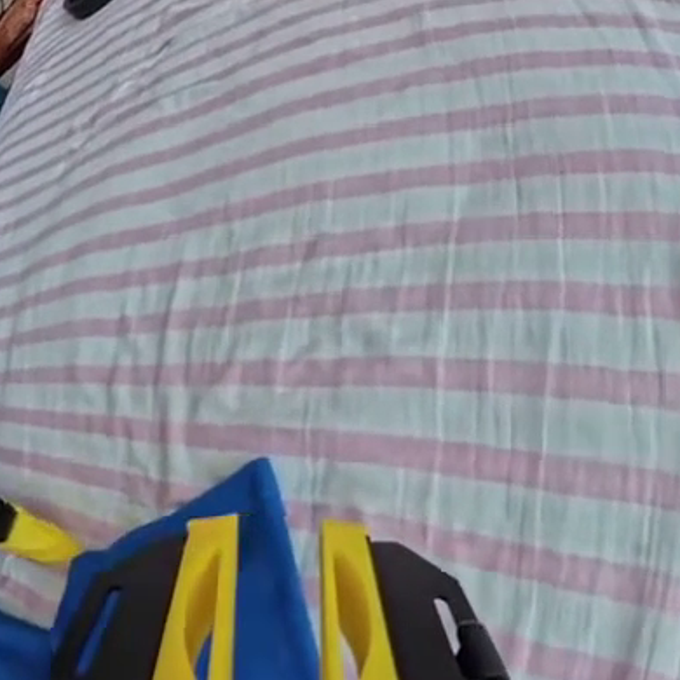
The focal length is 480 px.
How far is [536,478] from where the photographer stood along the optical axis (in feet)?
0.653

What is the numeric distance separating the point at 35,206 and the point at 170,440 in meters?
0.412

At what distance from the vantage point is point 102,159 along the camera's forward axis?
1.549 feet

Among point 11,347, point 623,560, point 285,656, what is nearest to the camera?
point 623,560

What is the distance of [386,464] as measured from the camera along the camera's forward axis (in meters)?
0.233

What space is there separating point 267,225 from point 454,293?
13.6 cm

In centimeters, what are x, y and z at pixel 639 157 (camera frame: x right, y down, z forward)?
(15.0, -10.4, 23.0)

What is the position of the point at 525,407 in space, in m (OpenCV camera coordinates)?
(0.083, 0.026, 0.213)

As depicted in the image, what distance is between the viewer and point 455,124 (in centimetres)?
28.8

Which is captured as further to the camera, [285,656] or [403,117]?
[403,117]

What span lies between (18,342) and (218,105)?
0.299m

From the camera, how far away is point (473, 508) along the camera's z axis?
206 mm

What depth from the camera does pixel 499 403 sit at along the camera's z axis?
219 mm

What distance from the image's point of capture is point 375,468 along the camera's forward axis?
0.234 metres

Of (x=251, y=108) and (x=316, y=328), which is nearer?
(x=316, y=328)

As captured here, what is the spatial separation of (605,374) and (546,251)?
6.6 centimetres

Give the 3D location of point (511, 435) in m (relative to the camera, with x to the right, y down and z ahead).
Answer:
(0.077, 0.038, 0.211)

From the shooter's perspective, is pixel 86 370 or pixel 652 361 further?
pixel 86 370

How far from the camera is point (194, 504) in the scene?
0.880ft

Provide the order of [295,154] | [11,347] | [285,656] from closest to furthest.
[285,656], [295,154], [11,347]

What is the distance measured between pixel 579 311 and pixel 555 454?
66 millimetres

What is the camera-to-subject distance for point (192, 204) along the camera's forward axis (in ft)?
1.214
